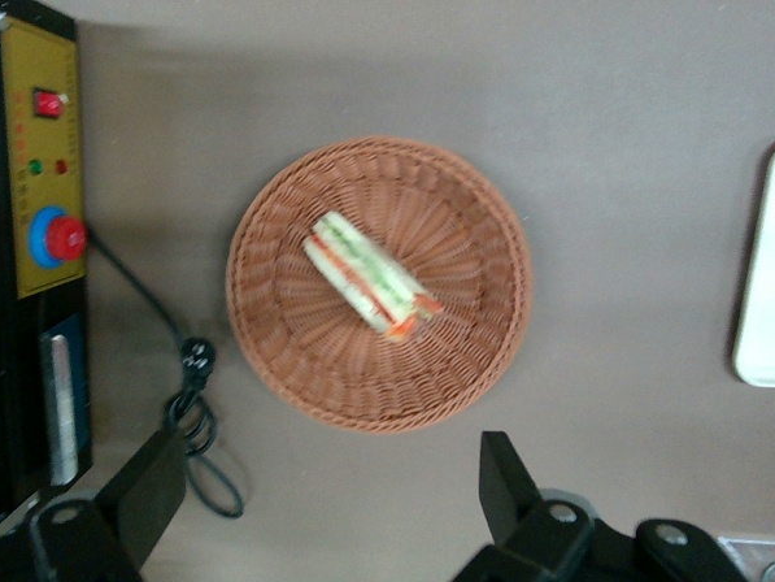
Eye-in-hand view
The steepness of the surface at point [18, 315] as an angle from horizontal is 88°.
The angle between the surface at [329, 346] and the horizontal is 3°.
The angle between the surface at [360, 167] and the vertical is 31°.
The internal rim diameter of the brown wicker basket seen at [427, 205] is 0.274m.
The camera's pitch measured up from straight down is 14°.
